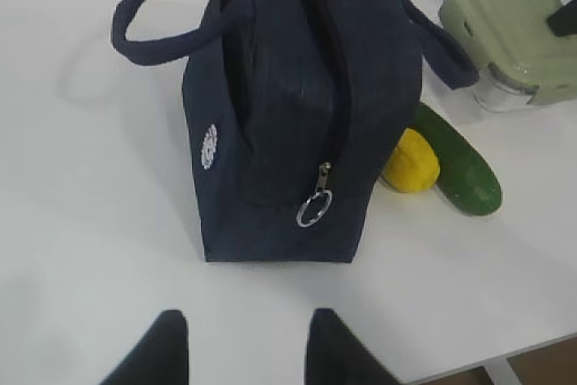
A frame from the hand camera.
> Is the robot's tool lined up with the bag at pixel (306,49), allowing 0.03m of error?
nope
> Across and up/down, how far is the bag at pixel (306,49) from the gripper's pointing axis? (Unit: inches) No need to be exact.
It's 1in to the right and 2in up.
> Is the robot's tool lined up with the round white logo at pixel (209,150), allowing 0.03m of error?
nope
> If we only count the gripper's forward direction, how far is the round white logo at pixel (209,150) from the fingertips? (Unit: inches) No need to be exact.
12in along the approach axis.
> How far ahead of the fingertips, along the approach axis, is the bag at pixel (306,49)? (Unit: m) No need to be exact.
Roughly 0.23m.
